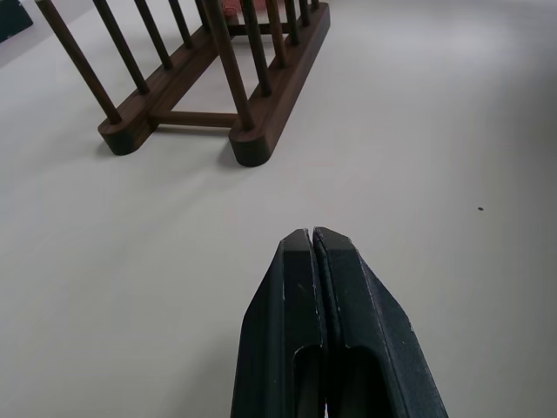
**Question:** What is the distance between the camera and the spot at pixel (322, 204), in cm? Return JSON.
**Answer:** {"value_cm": 18.0}

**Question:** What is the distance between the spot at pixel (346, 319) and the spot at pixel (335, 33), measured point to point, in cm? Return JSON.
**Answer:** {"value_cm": 31.6}

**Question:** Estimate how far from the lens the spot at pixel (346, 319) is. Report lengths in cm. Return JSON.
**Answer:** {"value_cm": 6.2}

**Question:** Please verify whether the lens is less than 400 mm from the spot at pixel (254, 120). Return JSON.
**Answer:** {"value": true}

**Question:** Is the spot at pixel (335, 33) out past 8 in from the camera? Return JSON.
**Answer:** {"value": true}

